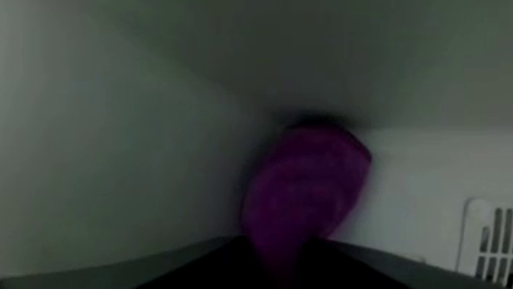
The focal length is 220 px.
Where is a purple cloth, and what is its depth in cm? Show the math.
Position in the image: (305, 179)
Edges: (261, 160), (340, 226)
Size in the image = sqrt((340 - 261)^2 + (226 - 160)^2) = 103 px
True size ≈ 5.6 cm
Distance = focal length * true size / size in the image = 220 * 5.6 / 103 = 12.0 cm
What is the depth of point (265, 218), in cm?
10.1
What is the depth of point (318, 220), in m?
0.103
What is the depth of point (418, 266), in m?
0.061
